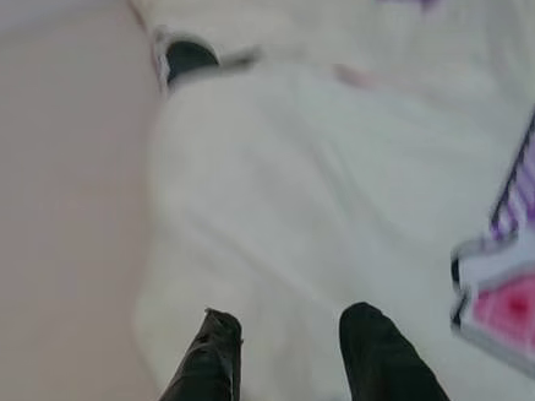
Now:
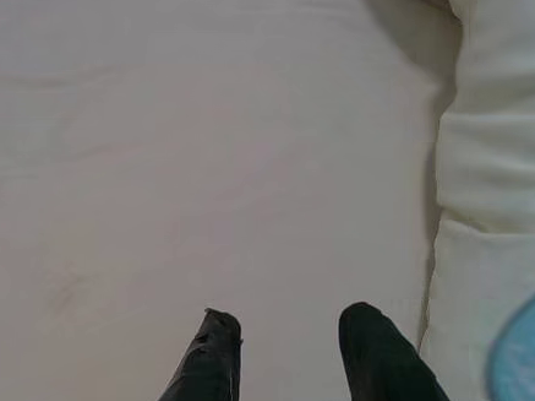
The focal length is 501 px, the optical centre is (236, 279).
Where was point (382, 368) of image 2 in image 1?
on the gripper
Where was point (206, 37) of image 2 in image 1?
[79, 197]
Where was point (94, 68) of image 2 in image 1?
out of view
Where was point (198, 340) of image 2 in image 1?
on the gripper
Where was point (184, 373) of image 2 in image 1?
on the gripper
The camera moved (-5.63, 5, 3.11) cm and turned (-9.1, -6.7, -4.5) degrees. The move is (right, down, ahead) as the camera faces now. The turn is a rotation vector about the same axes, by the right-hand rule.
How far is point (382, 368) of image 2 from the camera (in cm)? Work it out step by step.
In image 1: it moves with the camera, so can't triangulate
Depth ≈ 8.1 cm
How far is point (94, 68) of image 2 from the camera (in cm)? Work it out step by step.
In image 1: out of view, so can't triangulate
Depth ≈ 44.8 cm
